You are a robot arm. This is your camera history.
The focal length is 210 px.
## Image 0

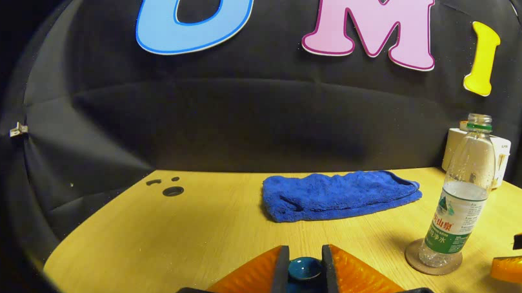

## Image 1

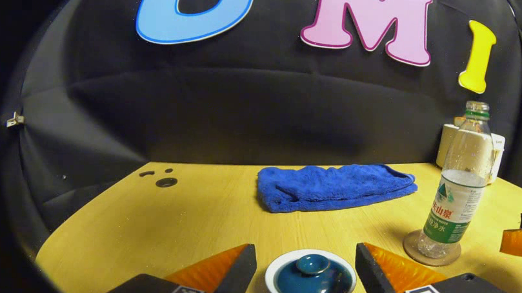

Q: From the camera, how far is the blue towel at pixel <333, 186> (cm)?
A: 34.4
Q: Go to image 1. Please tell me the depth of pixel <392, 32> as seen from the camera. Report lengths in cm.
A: 31.9
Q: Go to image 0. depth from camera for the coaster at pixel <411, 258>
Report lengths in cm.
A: 17.8
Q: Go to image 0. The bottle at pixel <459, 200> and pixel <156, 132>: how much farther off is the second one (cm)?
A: 35.5
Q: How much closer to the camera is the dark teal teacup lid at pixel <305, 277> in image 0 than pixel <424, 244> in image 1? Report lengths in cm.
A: 6.8
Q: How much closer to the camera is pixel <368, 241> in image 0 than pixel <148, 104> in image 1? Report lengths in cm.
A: 20.0
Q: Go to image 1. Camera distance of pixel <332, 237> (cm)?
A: 24.4
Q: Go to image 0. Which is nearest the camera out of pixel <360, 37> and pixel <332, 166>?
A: pixel <360, 37>
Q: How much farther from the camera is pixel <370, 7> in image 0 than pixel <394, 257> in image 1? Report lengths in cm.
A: 20.3
